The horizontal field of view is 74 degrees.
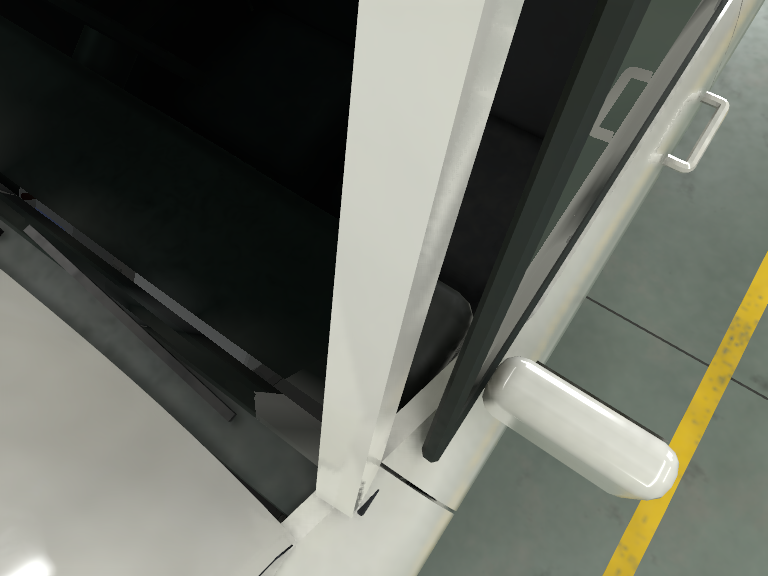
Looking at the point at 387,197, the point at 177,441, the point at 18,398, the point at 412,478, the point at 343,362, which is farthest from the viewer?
the point at 412,478

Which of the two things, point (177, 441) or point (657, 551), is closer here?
point (177, 441)

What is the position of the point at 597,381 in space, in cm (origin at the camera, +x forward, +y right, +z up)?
(164.0, 69.3, -30.3)

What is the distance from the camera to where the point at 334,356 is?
0.377 meters

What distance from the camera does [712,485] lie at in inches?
59.39

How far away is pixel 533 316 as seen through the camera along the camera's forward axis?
0.652 metres

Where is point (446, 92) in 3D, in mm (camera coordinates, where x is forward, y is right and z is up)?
(205, 25, 79)

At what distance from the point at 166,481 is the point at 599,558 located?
139.3 cm

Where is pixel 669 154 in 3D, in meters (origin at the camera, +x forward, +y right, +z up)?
(0.885, 0.500, 0.234)

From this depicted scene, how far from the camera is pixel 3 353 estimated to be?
22.39 inches

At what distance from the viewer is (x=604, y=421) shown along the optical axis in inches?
18.78

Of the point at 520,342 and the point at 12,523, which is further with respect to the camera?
the point at 520,342

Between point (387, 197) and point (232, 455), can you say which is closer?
point (387, 197)

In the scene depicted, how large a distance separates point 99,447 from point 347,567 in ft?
1.052

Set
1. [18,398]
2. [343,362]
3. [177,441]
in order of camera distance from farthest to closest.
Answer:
[177,441]
[18,398]
[343,362]

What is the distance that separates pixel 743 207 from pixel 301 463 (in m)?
1.892

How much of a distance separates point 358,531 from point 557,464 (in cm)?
113.5

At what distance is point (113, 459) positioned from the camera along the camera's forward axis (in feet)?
1.710

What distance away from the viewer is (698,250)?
1764 mm

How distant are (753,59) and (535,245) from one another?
7.632 ft

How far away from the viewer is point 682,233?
5.876 feet

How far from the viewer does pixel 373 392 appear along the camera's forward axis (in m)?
0.382

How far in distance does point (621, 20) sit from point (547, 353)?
63.3cm
